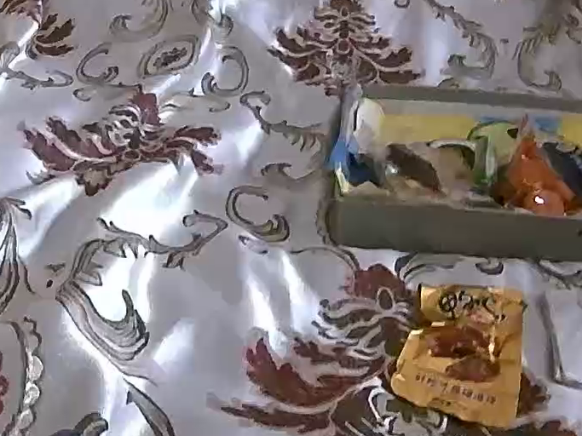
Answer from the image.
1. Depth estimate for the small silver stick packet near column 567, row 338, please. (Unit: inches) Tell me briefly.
Maybe 12.9 inches.
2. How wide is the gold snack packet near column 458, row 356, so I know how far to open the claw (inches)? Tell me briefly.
2.5 inches, roughly.
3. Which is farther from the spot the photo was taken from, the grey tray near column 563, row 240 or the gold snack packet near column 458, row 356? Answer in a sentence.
The grey tray is more distant.
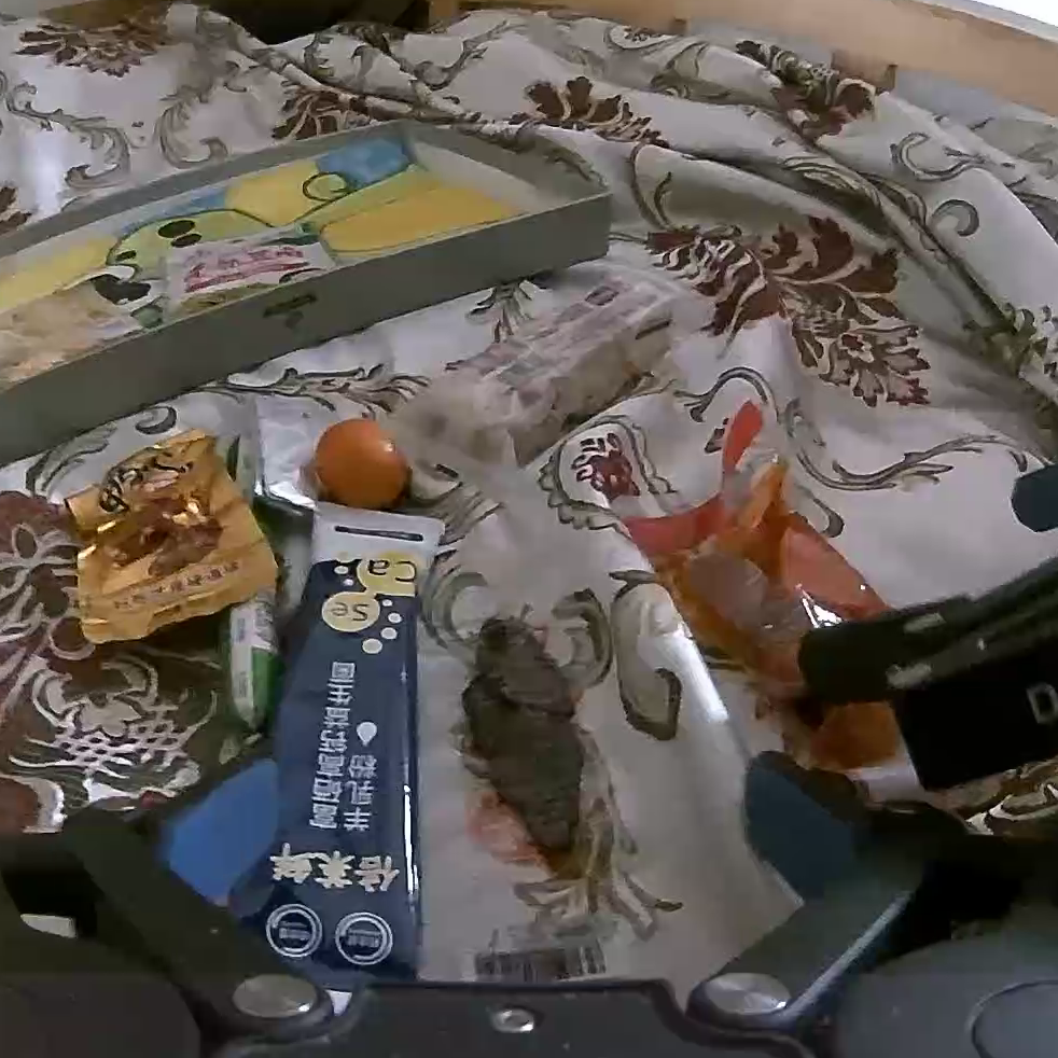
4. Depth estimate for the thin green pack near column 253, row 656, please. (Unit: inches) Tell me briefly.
Maybe 8.3 inches.
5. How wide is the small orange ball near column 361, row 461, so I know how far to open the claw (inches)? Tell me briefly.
1.4 inches, roughly.
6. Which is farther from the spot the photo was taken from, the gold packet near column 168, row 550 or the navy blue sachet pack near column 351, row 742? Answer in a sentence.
The gold packet is more distant.
